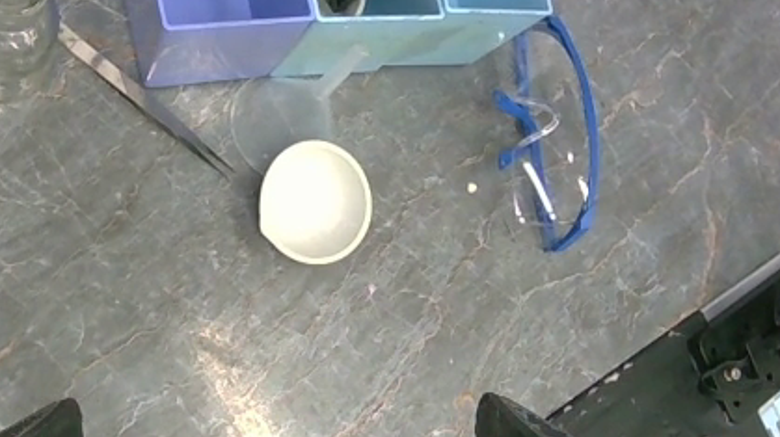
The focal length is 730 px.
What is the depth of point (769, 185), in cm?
55.7
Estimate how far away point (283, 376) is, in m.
0.397
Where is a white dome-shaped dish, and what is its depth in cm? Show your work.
Position in the image: (317, 201)
Edges: (316, 140), (316, 264)
Size in pixels = 264 - 140 = 124 px
Real size ≈ 6.6 cm
Distance from the camera = focal length * real size / size in pixels = 730 * 6.6 / 124 = 38.9 cm
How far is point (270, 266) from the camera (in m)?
0.401
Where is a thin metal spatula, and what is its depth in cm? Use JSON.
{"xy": [146, 97], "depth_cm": 38.2}
